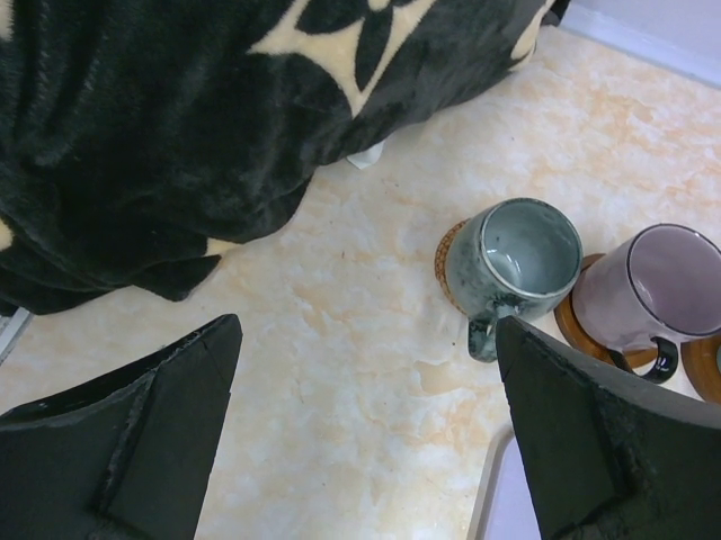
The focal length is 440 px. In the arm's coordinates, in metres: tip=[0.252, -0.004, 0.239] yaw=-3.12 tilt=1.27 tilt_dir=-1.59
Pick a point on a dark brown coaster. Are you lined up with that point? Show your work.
Dark brown coaster: at (700, 353)
Spot straight below the gripper: (338, 400)
Gap right in the picture ≈ 0.328 m
Gap up in the picture ≈ 0.044 m
Picture right, in the arm's axes = (cos(yaw), sin(yaw)) = (cos(-3.12), sin(-3.12)) = (-1.000, -0.022)
Picture up, in the arm's axes = (-sin(yaw), cos(yaw)) = (0.022, -1.000)
Move = gap right * picture right + gap up * picture up = 0.328 * (-1.000, -0.022) + 0.044 * (0.022, -1.000) = (-0.327, -0.051) m
Goal = tip + move = (0.252, -0.004) + (-0.327, -0.051) = (-0.075, -0.055) m
Distance to move = sqrt((-0.327)^2 + (-0.051)^2) = 0.331 m
Lined up (within 0.02 m)? 0.331 >= 0.02, so no
